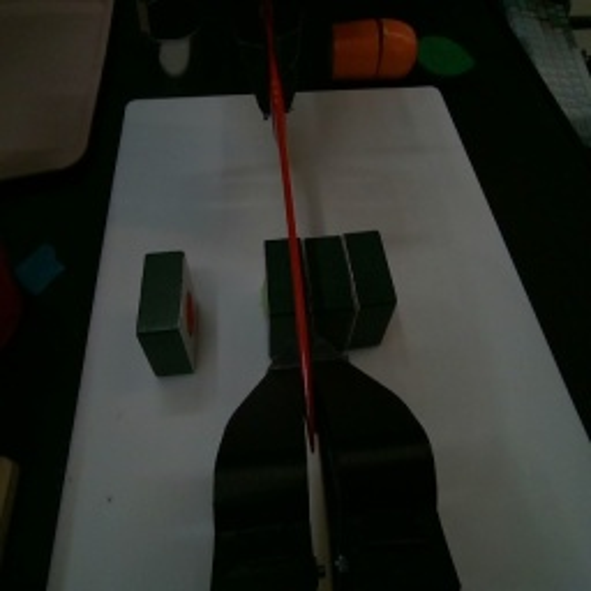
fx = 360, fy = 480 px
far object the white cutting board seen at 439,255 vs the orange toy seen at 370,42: orange toy
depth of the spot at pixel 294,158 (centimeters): 28.6
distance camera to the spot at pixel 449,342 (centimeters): 22.1
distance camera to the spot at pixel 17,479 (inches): 7.1
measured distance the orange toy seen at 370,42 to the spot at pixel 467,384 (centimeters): 24.1
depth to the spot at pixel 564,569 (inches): 6.8
